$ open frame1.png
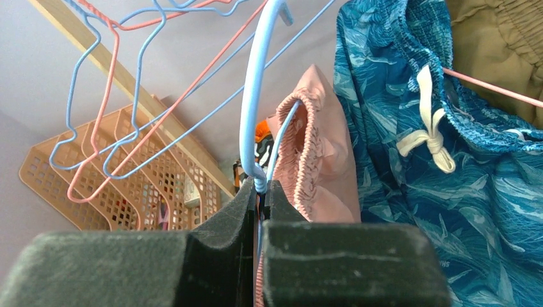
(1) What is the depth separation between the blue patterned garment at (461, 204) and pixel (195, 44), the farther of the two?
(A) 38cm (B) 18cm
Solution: B
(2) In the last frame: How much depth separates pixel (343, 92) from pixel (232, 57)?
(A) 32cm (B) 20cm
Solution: B
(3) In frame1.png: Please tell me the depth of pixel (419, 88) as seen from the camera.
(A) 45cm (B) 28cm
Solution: B
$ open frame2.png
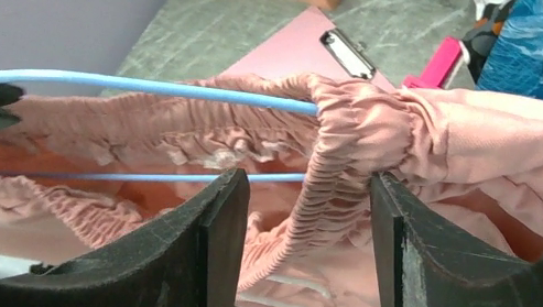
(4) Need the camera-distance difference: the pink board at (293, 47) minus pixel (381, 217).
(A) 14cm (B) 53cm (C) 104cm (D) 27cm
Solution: B
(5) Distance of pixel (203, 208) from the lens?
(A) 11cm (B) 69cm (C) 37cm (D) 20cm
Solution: A
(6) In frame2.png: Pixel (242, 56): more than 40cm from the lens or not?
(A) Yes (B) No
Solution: A
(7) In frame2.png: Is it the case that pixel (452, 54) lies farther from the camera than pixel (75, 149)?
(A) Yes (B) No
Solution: A
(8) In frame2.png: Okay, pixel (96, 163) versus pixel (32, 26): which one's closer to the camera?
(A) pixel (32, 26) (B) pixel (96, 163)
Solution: B
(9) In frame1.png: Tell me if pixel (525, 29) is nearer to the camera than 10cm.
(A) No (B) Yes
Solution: A
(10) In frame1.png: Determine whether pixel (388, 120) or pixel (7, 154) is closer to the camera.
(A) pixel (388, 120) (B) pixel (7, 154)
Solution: A
